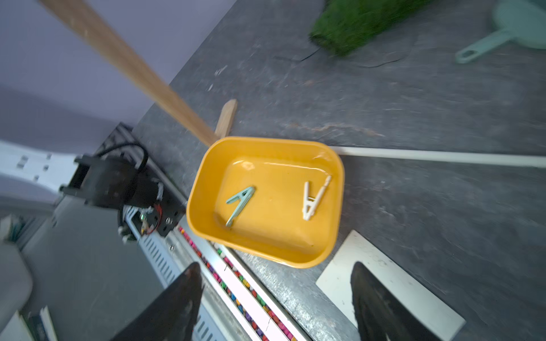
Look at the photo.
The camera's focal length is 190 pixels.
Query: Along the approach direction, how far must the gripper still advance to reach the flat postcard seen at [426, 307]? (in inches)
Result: Something like 3.0 in.
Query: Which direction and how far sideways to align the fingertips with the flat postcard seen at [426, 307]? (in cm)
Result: My estimate is 18.4 cm right.
